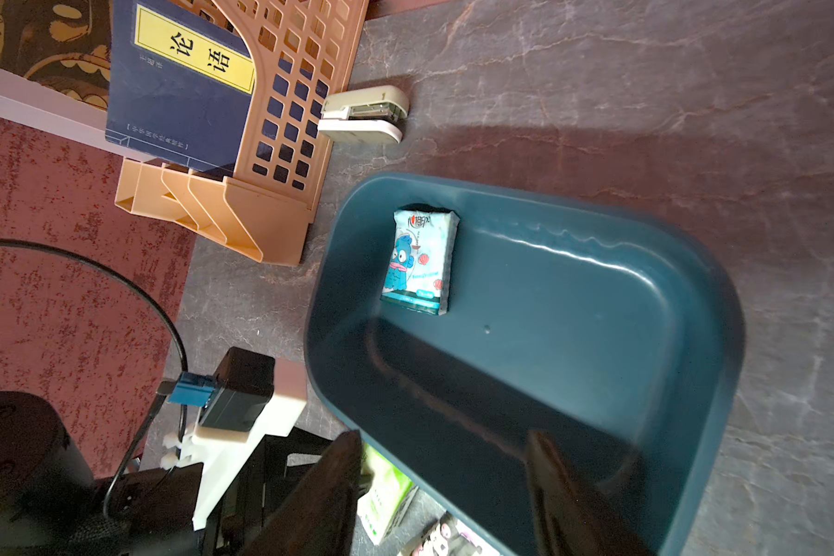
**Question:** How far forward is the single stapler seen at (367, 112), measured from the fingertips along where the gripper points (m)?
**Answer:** Approximately 0.275 m.

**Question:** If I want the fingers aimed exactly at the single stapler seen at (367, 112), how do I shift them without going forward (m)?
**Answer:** Go 0.073 m left and 0.082 m up.

